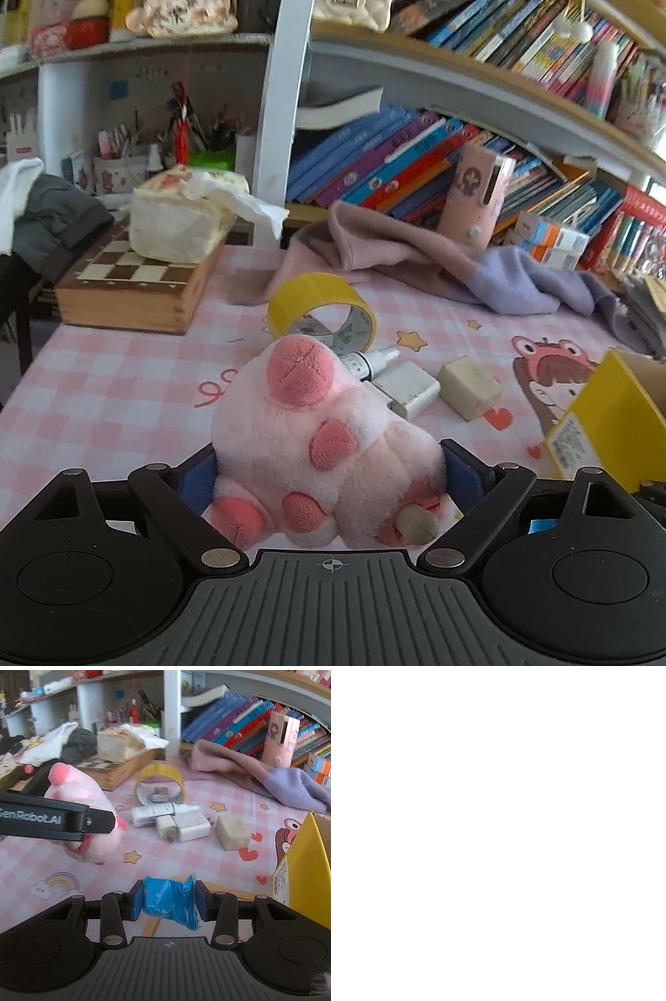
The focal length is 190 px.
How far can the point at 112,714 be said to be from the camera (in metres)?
0.65

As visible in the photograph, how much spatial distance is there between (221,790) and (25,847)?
428 mm

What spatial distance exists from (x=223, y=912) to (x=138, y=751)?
43.5cm

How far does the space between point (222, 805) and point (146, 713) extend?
1.765 ft

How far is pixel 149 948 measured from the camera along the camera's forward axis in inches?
2.05

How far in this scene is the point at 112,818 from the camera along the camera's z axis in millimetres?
147

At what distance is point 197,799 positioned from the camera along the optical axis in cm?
38.3

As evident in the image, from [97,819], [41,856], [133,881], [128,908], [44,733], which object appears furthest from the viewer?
[44,733]

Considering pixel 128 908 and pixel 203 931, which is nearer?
pixel 128 908

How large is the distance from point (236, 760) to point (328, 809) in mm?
295

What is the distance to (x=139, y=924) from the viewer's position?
20.0 cm

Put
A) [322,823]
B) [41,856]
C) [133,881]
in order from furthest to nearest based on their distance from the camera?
[41,856] > [133,881] > [322,823]

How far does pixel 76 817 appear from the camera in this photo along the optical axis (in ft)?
0.34

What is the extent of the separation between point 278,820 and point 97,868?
1.131 ft

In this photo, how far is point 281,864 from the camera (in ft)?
0.71

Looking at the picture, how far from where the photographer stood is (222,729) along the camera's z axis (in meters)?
0.49

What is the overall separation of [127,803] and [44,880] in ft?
0.72

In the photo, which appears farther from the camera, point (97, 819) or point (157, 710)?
point (157, 710)

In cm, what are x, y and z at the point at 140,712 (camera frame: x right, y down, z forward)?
(-10.5, -51.3, 67.1)

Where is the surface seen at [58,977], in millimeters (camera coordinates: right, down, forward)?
(-29, 38, 35)

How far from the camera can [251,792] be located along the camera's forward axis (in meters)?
0.41

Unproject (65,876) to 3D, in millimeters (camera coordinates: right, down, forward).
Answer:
(-146, 59, 246)

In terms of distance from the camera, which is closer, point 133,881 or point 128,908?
point 128,908
